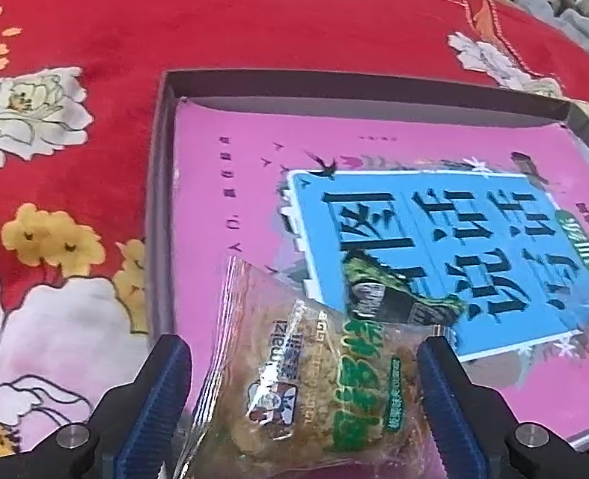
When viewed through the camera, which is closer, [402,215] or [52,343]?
[52,343]

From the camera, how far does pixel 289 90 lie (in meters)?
0.26

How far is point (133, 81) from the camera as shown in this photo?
267mm

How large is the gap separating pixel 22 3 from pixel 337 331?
0.41m

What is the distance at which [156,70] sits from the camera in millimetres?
283

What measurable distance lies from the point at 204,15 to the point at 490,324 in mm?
326

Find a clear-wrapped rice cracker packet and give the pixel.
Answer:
(317,394)

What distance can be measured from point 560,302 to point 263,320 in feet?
0.54

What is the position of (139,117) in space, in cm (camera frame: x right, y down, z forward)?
(-8.8, -6.8, 24.4)

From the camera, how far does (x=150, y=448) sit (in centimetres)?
8.1

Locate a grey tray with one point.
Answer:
[168, 192]

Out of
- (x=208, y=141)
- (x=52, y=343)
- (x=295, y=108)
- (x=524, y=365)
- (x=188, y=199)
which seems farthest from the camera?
(x=295, y=108)

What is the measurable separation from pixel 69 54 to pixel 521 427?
1.068ft

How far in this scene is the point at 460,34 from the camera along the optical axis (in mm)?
433

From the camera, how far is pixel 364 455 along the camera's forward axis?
0.343ft

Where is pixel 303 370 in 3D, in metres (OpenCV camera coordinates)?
(0.002, 0.031, 0.108)

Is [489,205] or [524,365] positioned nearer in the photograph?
[524,365]

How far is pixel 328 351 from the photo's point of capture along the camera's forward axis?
11.4cm

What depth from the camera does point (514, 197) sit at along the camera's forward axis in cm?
25.3

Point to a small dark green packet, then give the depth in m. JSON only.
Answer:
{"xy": [385, 297], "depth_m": 0.153}
